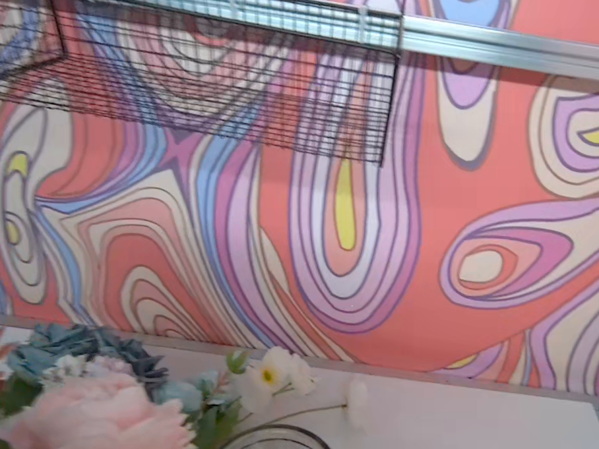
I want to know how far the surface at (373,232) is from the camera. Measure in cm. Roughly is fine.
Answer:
The depth of the surface at (373,232) is 61cm.
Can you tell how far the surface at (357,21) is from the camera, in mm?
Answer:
The surface at (357,21) sits 466mm from the camera.
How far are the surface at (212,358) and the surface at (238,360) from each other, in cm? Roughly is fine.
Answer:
Measured point to point, the surface at (212,358) and the surface at (238,360) are 12cm apart.
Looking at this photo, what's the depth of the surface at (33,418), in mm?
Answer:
The distance between the lens and the surface at (33,418) is 198mm.
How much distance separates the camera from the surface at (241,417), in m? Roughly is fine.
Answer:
In this image, the depth of the surface at (241,417) is roughly 0.58m.
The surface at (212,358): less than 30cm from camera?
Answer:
nope
